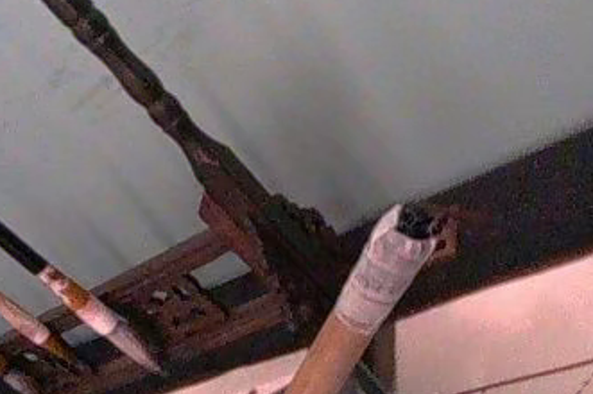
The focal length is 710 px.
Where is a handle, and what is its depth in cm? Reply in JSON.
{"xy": [398, 248], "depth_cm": 17.2}
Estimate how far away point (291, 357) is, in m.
0.383
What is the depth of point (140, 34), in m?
0.382
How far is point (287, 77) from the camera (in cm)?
38.4
